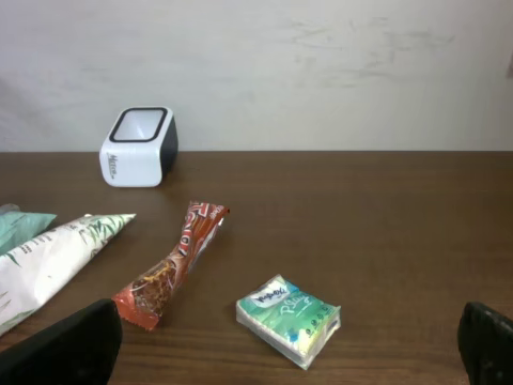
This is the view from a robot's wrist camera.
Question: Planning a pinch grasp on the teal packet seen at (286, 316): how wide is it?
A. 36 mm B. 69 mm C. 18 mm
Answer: B

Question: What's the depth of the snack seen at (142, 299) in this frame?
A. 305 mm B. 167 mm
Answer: A

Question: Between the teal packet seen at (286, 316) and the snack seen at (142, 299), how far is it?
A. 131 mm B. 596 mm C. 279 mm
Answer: A

